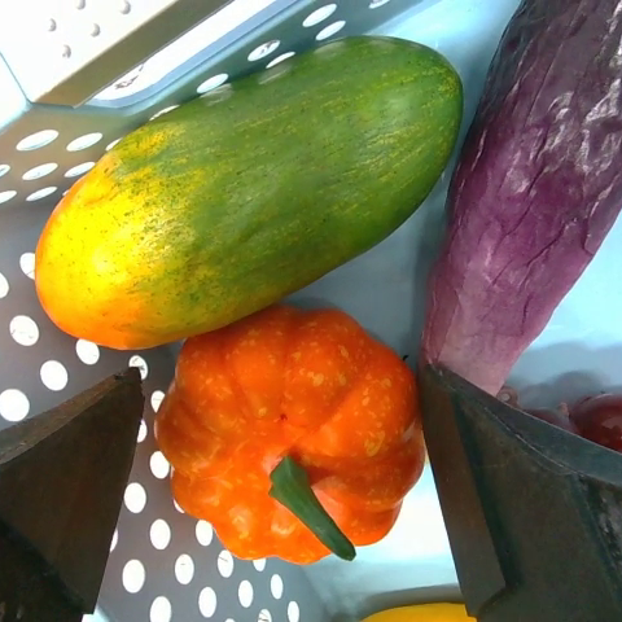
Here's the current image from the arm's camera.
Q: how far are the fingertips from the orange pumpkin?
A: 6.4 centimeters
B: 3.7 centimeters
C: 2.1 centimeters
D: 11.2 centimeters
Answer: C
